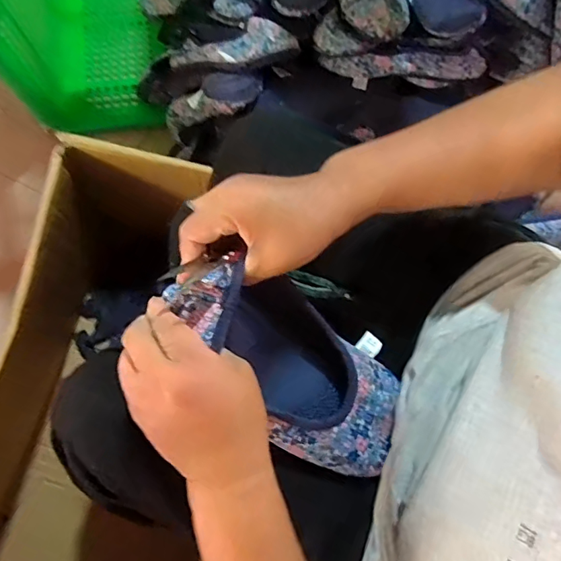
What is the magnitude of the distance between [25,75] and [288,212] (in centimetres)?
69.4

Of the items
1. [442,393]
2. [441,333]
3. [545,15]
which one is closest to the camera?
[442,393]

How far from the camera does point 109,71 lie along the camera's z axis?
0.98m

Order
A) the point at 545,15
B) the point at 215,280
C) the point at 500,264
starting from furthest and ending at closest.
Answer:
1. the point at 545,15
2. the point at 500,264
3. the point at 215,280

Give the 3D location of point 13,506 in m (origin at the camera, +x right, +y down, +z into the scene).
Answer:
(-0.448, 0.380, 0.821)

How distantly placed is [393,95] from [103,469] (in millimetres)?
670

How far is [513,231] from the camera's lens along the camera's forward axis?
1.750ft

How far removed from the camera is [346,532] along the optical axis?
0.42 metres

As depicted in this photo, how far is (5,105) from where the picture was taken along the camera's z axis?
0.93 meters

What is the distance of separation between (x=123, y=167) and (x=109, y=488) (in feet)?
1.33

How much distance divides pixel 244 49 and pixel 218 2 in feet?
0.28

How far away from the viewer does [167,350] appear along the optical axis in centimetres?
31.5

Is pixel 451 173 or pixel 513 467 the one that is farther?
pixel 451 173

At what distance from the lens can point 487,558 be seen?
27.1cm

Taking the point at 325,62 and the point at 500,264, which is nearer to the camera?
the point at 500,264

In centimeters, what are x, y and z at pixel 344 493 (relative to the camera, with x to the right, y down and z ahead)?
(5.7, 18.7, 43.1)

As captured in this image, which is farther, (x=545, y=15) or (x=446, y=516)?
(x=545, y=15)

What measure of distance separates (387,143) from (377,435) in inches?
9.66

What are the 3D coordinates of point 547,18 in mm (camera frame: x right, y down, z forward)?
(393, -385, 720)

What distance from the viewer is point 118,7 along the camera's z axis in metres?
1.01

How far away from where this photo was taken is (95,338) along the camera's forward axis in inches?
33.74

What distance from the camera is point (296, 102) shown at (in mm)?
738

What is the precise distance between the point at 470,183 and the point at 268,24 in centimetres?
49.5
